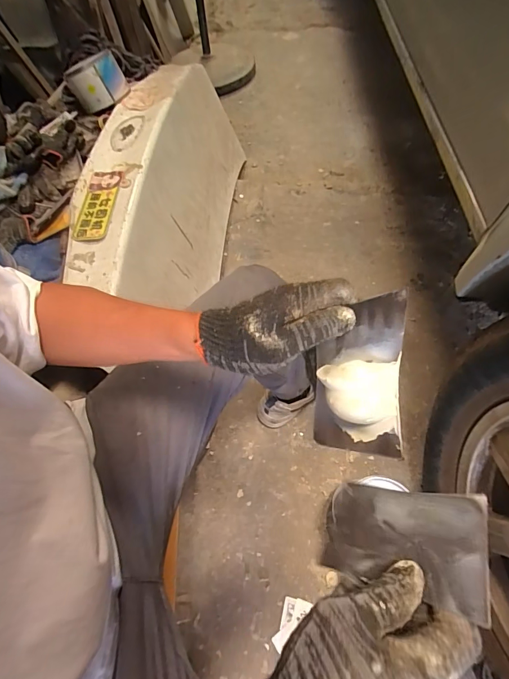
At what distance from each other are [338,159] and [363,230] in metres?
0.333

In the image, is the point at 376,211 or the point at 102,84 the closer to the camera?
the point at 102,84

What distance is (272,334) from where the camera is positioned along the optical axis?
0.280 metres

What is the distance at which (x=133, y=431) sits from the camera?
450 millimetres

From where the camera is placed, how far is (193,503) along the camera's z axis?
80.2cm

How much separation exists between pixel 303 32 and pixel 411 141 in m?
0.645

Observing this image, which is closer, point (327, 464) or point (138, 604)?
point (138, 604)

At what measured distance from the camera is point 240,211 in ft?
3.812

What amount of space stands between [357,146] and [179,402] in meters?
1.280

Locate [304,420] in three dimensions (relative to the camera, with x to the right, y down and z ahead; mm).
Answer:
(123, 199, 912)

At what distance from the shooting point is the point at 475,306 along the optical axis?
1082 mm

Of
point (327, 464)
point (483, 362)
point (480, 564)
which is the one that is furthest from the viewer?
point (327, 464)

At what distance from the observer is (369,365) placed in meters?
0.296

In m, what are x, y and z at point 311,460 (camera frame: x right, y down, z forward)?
(0.134, 0.284, 0.875)

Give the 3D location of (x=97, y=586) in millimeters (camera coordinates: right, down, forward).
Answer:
(-138, 216, 325)

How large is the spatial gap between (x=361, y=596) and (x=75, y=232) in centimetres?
65.6

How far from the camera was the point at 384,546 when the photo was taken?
279 millimetres

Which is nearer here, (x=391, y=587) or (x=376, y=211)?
(x=391, y=587)

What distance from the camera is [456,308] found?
106.0cm

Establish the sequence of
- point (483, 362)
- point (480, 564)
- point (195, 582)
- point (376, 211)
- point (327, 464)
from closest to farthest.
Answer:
point (480, 564)
point (483, 362)
point (195, 582)
point (327, 464)
point (376, 211)

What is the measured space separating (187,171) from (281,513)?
0.807 meters

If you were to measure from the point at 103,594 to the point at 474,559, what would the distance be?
11.83 inches

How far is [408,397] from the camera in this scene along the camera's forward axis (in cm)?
96.8
